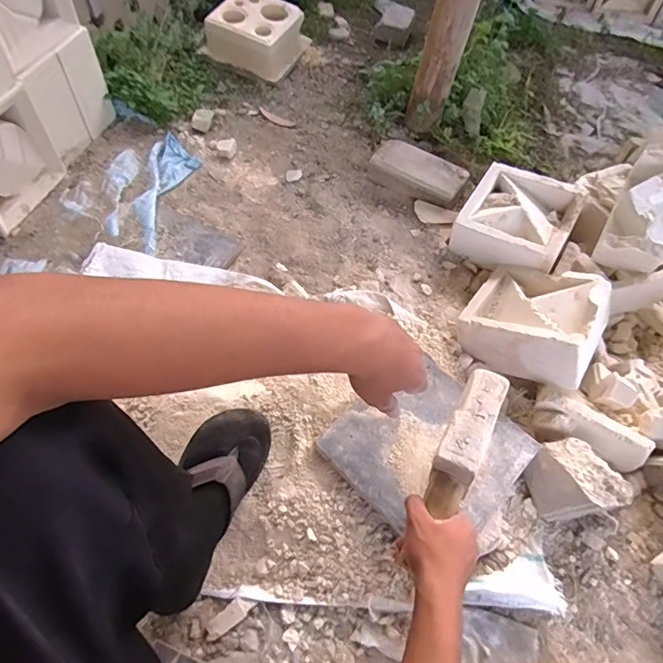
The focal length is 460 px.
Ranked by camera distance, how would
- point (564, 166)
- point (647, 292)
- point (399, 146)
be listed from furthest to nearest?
point (564, 166), point (399, 146), point (647, 292)

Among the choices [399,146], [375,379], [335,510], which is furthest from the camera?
[399,146]

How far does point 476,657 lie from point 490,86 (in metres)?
1.17

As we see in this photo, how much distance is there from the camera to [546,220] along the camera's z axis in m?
0.91

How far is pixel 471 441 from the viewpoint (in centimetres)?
53.4

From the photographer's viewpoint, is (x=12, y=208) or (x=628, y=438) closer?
(x=628, y=438)

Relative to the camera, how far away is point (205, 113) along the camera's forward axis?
3.787 ft

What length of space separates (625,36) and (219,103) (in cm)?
132.6

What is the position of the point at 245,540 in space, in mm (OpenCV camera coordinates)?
(-121, 296, 650)

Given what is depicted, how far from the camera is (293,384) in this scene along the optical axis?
0.72 m

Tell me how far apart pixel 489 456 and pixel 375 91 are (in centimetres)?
98.3

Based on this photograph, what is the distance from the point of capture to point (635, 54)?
1.46 meters

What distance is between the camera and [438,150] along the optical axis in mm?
1145

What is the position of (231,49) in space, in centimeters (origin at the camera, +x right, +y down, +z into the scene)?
(-28.3, -79.7, 130.3)

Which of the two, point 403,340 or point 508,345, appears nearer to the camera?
point 403,340

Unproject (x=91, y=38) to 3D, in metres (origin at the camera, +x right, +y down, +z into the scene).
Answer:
(-0.534, -0.652, 1.025)

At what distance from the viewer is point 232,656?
0.60m

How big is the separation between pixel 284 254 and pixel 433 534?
2.107ft

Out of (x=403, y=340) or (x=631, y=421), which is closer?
(x=403, y=340)

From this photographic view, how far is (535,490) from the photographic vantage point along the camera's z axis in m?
0.70

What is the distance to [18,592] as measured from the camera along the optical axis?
0.21 meters

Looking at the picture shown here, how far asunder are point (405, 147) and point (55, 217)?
2.507 ft

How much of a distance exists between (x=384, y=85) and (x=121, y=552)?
4.116ft
